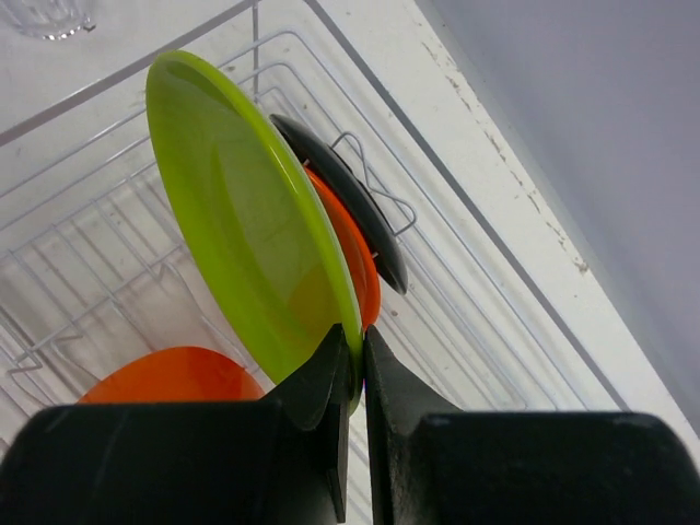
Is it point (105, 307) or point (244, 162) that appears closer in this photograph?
point (244, 162)

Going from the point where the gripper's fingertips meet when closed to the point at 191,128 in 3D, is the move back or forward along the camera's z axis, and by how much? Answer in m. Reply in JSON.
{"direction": "forward", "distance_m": 0.027}

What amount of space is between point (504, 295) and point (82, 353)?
1.187 ft

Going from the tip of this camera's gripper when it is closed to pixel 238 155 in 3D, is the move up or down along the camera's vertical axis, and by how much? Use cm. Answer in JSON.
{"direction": "up", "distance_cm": 6.2}

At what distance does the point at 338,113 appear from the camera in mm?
391

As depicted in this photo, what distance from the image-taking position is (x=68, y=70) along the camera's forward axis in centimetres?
33.1

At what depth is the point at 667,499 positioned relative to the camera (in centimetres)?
3.0

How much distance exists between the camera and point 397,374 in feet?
0.32

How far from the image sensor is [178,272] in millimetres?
335

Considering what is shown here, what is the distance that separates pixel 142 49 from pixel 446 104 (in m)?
0.28

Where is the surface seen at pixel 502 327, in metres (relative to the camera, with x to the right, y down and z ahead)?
(0.139, 0.056, 0.414)

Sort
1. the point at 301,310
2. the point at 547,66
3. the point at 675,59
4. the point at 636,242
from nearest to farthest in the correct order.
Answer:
the point at 301,310 → the point at 675,59 → the point at 547,66 → the point at 636,242

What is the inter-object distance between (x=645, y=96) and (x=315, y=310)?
1.067 ft

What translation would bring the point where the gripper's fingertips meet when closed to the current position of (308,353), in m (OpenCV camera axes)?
(-0.021, 0.021, 0.049)

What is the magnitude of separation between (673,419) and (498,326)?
0.800ft

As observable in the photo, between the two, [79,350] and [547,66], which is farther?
[547,66]

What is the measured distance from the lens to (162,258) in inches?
13.09

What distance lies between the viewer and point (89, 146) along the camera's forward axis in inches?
12.93

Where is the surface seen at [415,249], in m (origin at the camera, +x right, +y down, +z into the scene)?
(0.052, -0.018, 0.396)

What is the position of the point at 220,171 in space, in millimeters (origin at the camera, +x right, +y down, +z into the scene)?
(-61, -43, 188)

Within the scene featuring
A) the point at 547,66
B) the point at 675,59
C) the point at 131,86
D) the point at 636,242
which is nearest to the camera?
the point at 675,59

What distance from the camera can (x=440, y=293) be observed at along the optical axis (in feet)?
1.31

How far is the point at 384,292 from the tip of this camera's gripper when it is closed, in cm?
23.5

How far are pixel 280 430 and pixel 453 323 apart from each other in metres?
0.37

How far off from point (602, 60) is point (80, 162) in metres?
0.42

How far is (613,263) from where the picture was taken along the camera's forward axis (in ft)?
1.49
